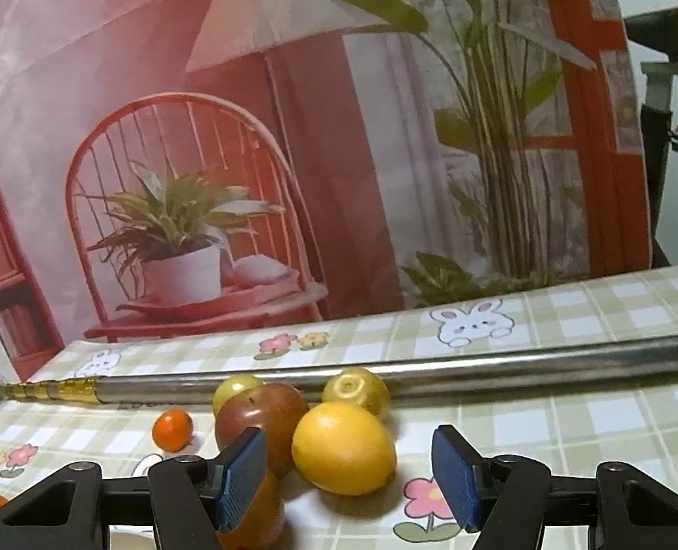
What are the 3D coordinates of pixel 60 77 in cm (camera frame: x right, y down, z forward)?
(-45.3, -33.3, 65.5)

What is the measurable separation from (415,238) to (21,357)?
83.3 centimetres

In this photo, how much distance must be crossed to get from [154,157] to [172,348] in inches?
12.07

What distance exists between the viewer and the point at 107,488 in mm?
81

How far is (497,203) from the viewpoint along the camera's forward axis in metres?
0.65

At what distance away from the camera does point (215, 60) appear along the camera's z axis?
62.7 centimetres

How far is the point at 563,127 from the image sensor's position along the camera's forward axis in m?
0.59

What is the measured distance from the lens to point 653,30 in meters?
0.66

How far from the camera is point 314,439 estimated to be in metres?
0.27

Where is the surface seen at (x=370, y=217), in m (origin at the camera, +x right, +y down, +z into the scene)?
(0.045, -0.082, 0.689)

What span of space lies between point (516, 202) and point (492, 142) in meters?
0.09

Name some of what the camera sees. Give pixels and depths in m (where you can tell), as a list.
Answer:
- lemon (344,448): 0.258 m
- red apple (261,421)
- printed backdrop (274,96): 0.638 m
- rod (566,366): 0.305 m

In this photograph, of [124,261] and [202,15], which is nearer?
[202,15]

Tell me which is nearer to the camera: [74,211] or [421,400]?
[421,400]

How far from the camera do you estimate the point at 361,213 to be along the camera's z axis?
689 millimetres

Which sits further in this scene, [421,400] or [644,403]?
[421,400]

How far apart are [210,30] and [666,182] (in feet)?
2.94

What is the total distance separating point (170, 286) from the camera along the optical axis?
772 mm
